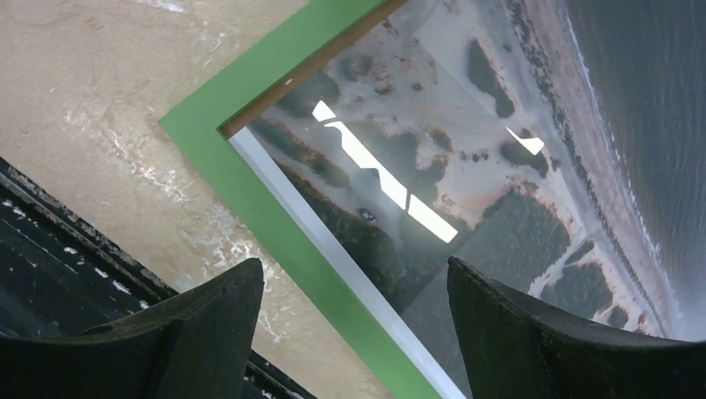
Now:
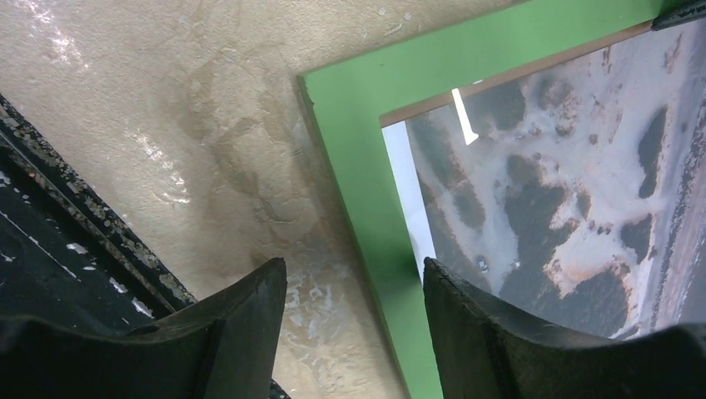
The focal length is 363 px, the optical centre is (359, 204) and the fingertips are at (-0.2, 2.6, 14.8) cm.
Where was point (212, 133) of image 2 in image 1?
[124, 151]
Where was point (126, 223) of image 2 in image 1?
[91, 224]
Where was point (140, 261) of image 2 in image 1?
[109, 251]
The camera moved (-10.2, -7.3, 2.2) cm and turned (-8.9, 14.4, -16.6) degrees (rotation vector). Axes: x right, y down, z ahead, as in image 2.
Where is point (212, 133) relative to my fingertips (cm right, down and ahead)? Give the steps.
In image 1: (124, 151)
Lens distortion: small
With the camera's turn undone = (124, 151) rotated by (8.9, -14.4, 16.6) degrees = (-9, -30)
Parallax in x = -9 − 212 = -221 px
Pixels from centre = -9 − 359 = -368 px
Depth = (focal length × move right − pixels from centre × move ahead) / parallax = (363 × (-10.2) − (-368) × 2.2) / (-221) = (-3702.6 − (-809.6)) / (-221) = -2893 / (-221) = 13.1 cm
Right of the camera = (x − centre x) × depth / focal length = (212 − 359) × 13.1 / 363 = -5.3 cm
Down from the camera = (y − centre y) × depth / focal length = (133 − 204) × 13.1 / 363 = -2.6 cm
Offset = (right, down, depth) − fingertips = (-5.3, -2.6, 13.1) − (-0.2, 2.6, 14.8) = (-5.1, -5.2, -1.7) cm
If I closed now, would that point be between the fingertips? no
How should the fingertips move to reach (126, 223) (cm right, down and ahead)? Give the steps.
In image 1: (91, 224)
Lens distortion: small
With the camera's turn undone = (91, 224) rotated by (8.9, -14.4, 16.6) degrees = (-78, 49)
Parallax in x = -78 − 126 = -204 px
Pixels from centre = -78 − 359 = -437 px
Depth = (focal length × move right − pixels from centre × move ahead) / parallax = (363 × (-10.2) − (-437) × 2.2) / (-204) = (-3702.6 − (-961.4)) / (-204) = -2741.2 / (-204) = 13.4 cm
Right of the camera = (x − centre x) × depth / focal length = (126 − 359) × 13.4 / 363 = -8.6 cm
Down from the camera = (y − centre y) × depth / focal length = (223 − 204) × 13.4 / 363 = 0.7 cm
Offset = (right, down, depth) − fingertips = (-8.6, 0.7, 13.4) − (-0.2, 2.6, 14.8) = (-8.4, -1.9, -1.4) cm
If I closed now, would that point be between the fingertips? no
